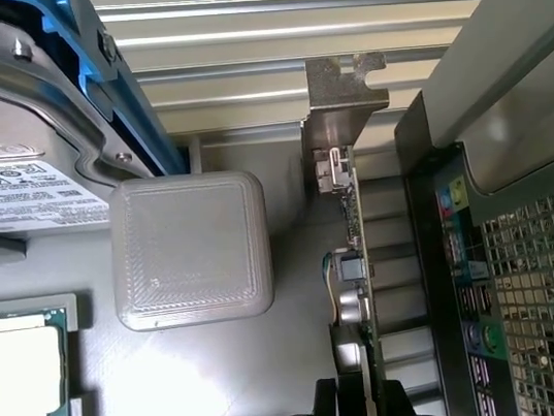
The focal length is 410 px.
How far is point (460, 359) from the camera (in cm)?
21.1
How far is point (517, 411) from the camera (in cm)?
17.3
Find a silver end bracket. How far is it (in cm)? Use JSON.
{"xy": [340, 92], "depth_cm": 9.9}
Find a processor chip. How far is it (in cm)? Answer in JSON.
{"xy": [25, 376], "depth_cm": 17.9}
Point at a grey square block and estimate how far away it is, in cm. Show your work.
Pixel: (191, 247)
Opposite edges: (113, 258), (268, 241)
Span in pixels = √((268 - 113)² + (258 - 241)²) = 156 px
True span ≈ 2.9 cm
Distance from the camera = focal length × true span / span in pixels = 410 × 2.9 / 156 = 7.6 cm
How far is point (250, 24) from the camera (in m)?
0.242
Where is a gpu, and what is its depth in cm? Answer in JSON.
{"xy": [351, 267], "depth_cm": 13.2}
